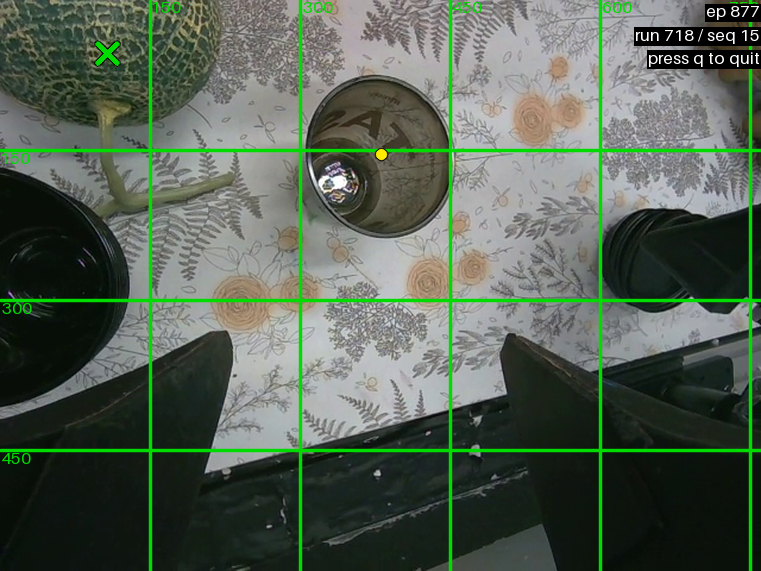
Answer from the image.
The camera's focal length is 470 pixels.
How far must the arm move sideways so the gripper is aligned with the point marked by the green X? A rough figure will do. 113 mm to the left, more or less.
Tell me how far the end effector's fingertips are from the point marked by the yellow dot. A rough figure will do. About 218 mm straight-line.
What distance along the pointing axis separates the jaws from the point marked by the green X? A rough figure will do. That'd be 122 mm.
